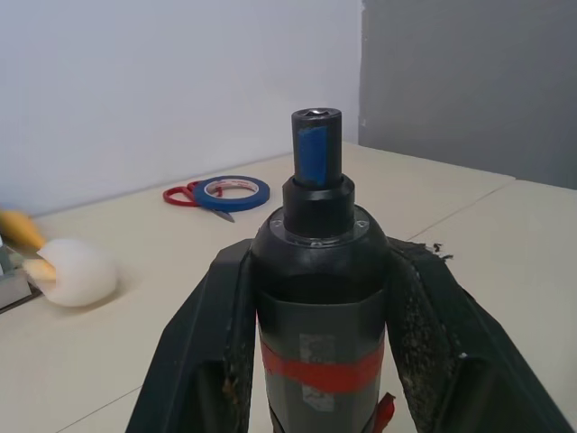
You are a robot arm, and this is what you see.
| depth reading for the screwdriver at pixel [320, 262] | 3 in |
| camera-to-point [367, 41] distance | 31 in |
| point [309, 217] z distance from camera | 3 in |
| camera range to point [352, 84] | 32 in |
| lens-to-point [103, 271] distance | 12 in |
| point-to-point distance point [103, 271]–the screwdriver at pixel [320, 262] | 12 in |
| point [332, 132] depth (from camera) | 3 in |
